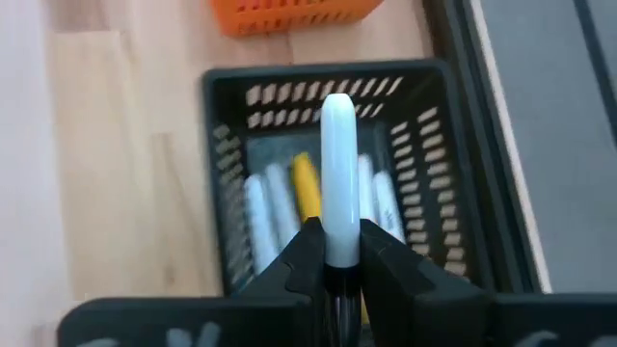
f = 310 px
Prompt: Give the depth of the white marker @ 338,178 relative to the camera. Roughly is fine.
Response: Approximately 9 centimetres.

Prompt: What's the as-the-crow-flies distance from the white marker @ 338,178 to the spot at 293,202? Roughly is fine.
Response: Approximately 8 centimetres.

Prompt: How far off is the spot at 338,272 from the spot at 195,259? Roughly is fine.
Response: Approximately 11 centimetres.

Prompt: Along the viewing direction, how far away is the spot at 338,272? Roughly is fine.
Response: Approximately 9 centimetres.

